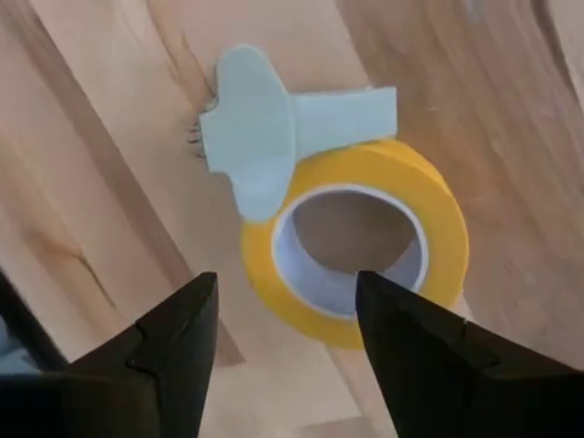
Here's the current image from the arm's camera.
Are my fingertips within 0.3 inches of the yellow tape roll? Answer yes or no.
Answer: no
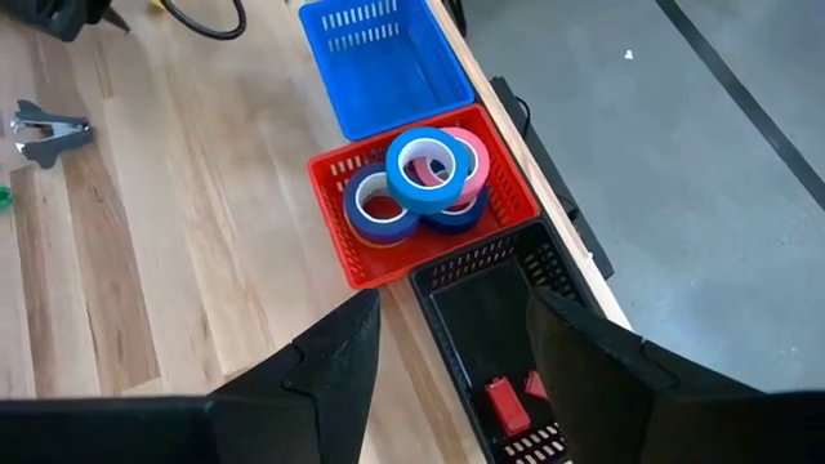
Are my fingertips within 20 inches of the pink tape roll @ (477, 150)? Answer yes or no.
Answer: yes
